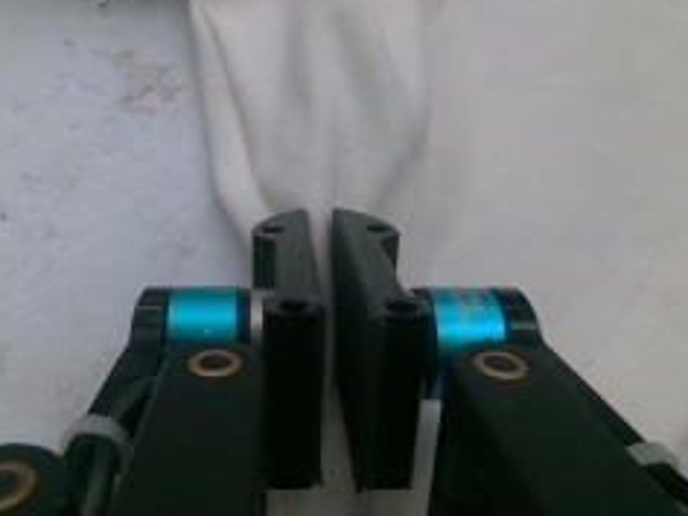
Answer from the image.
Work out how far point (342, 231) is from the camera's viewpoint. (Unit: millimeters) 100
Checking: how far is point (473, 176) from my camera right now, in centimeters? 13.6
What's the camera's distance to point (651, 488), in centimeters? 5.8
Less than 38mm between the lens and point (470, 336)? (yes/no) No
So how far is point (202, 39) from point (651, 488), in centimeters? 13.0
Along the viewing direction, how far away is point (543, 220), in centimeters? 13.2
